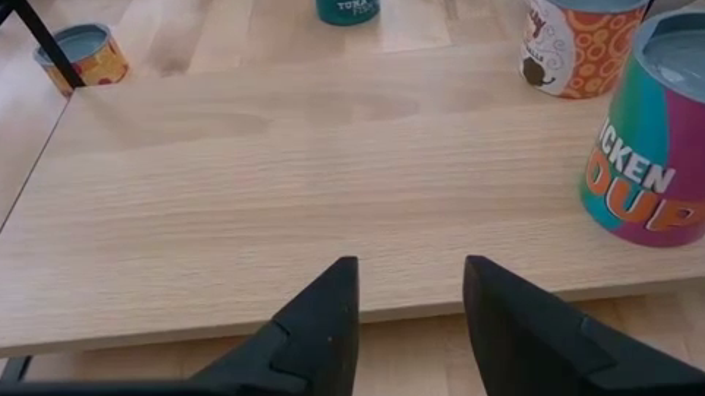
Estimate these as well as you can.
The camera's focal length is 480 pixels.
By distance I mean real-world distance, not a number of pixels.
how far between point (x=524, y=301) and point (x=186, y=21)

19.7 inches

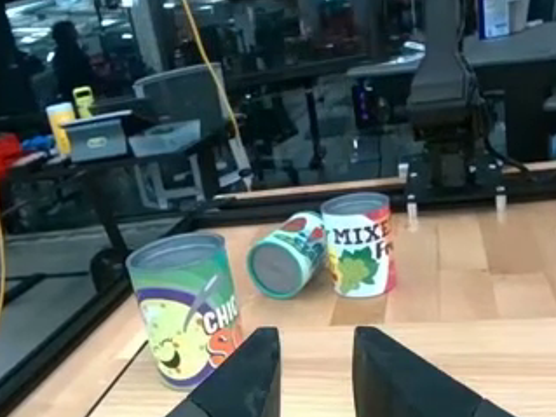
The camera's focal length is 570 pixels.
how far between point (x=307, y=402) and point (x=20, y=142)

101.2 inches

